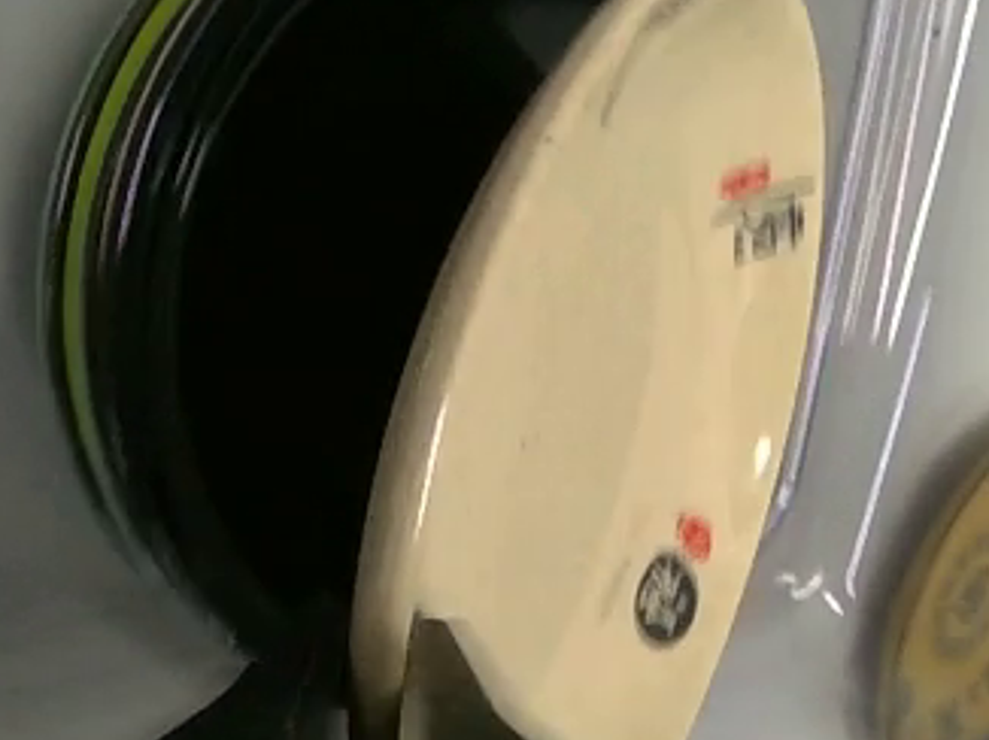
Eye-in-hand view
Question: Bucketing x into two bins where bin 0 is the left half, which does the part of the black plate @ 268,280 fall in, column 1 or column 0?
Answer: Column 0

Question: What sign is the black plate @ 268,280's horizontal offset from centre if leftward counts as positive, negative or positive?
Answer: Positive

